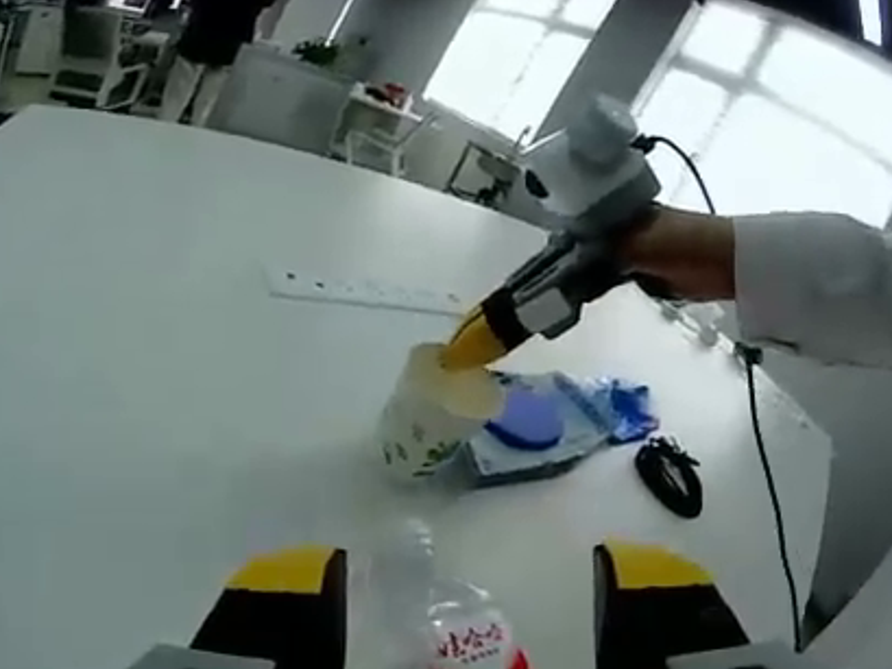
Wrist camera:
1. From where this photo was taken, how far away is the white power strip? A rough figure will do.
~44 centimeters
2. Does a 12 centimeters opening suffice to grasp the paper cup across its width? Write 1 for yes and 0 for no.
1
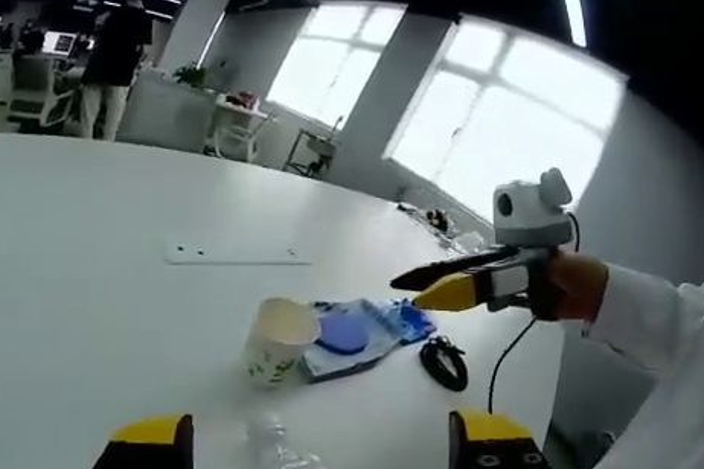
3. From where this photo was taken, how far away is the paper cup? A rough figure will do.
~32 centimeters
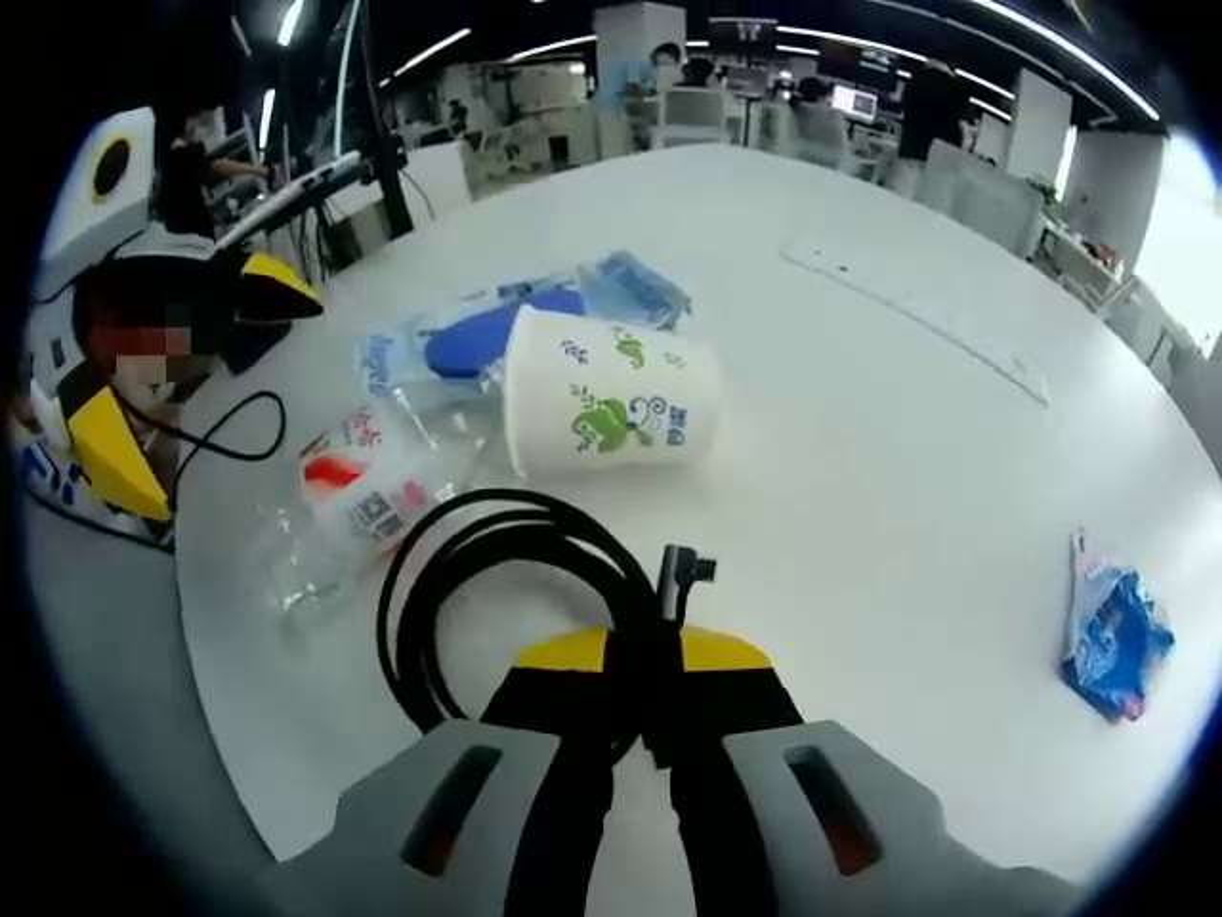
4. From where this photo was taken, how far away is the paper cup near (600, 392)? A rough figure will do.
~14 centimeters
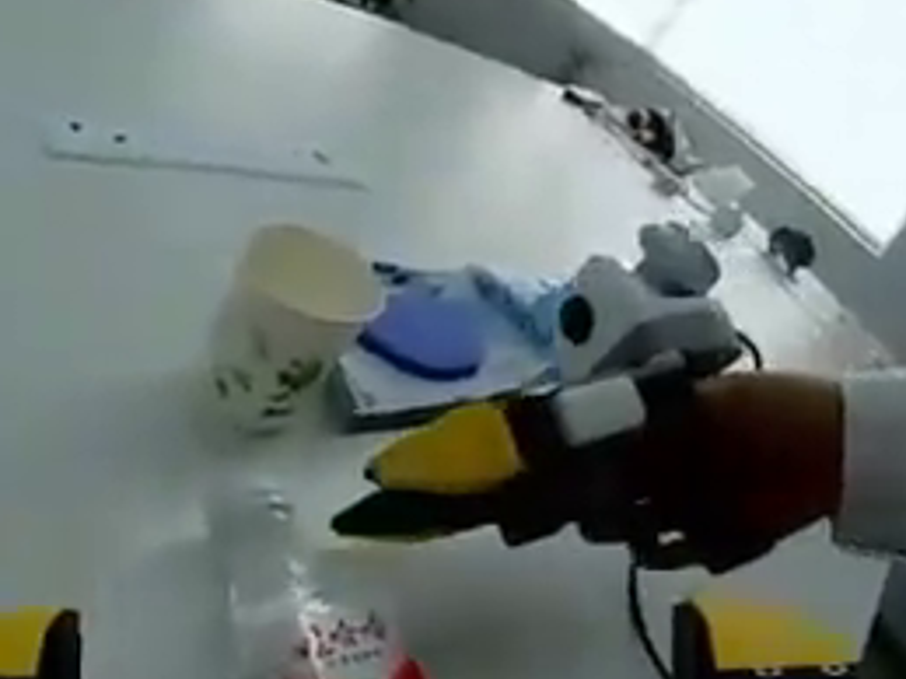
5. From where this photo was taken, how far away is the paper cup? A rough figure will do.
~30 centimeters
